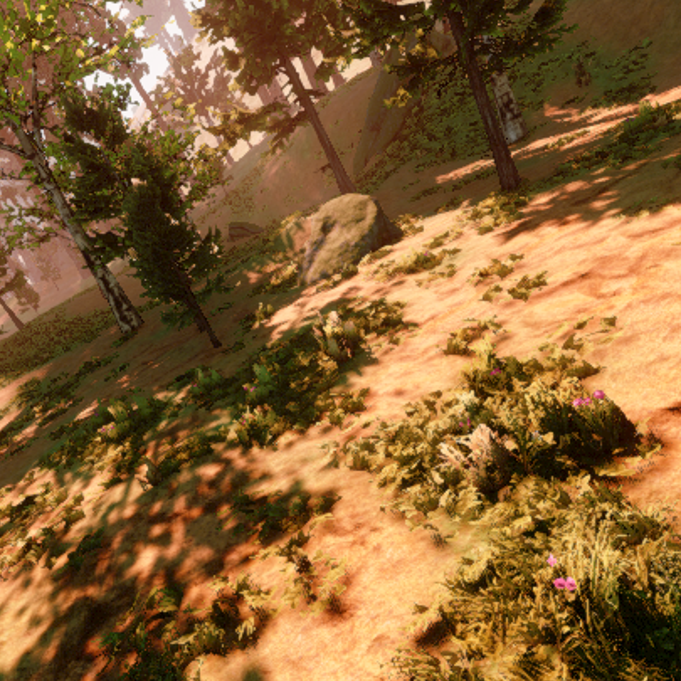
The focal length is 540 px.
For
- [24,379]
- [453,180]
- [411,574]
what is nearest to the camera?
[411,574]

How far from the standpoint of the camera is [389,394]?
612 cm

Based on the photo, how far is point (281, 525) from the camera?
4585 mm

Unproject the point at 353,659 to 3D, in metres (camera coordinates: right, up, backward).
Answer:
(0.08, -1.93, -3.06)

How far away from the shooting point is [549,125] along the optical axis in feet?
58.0

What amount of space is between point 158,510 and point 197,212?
37590mm

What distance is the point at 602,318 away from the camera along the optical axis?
551 centimetres

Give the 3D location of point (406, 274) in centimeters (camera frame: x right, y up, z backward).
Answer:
(115, 114, -1031)

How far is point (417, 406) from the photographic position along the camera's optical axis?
17.9 ft

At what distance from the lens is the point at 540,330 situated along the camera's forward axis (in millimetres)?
5946

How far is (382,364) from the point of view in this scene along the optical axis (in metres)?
6.97

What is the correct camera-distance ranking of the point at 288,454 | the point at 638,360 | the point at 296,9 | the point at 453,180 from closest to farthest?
the point at 638,360 < the point at 288,454 < the point at 453,180 < the point at 296,9

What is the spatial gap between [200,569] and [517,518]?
2.73 m

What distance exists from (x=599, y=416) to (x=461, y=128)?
18557mm

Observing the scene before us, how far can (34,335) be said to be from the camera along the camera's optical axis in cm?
2663

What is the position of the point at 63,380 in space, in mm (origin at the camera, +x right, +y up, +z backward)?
(-8880, -1313, -16307)

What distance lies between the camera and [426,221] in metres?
14.0

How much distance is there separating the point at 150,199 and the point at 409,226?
636cm

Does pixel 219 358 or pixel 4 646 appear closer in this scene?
pixel 4 646

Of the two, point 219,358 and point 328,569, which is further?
point 219,358

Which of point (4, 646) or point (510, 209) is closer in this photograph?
point (4, 646)

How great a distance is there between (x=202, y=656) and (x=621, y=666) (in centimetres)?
264

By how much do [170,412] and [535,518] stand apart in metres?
6.68
